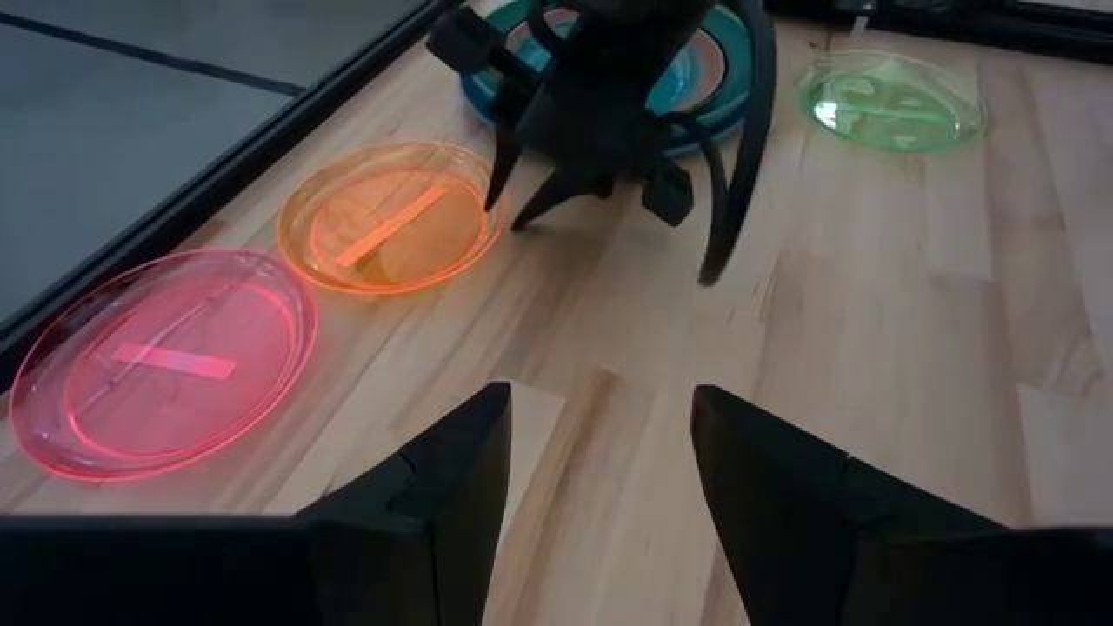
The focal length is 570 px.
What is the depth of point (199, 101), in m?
2.132
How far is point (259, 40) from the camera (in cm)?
244.7
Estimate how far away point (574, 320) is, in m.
0.346
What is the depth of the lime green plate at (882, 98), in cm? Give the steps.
Physical size ~ 16.2 cm
Opposite edges: (796, 83), (986, 121)
Size in the image = sqrt((986 - 796)**2 + (121 - 83)**2) = 194 px
Depth = focal length * physical size / size in the image = 570 * 16.2 / 194 = 47.6 cm
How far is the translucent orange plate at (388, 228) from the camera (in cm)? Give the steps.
Physical size ~ 16.0 cm
Opposite edges: (279, 219), (501, 219)
Size in the image = 501 - 279 = 222 px
Depth = focal length * physical size / size in the image = 570 * 16.0 / 222 = 41.1 cm
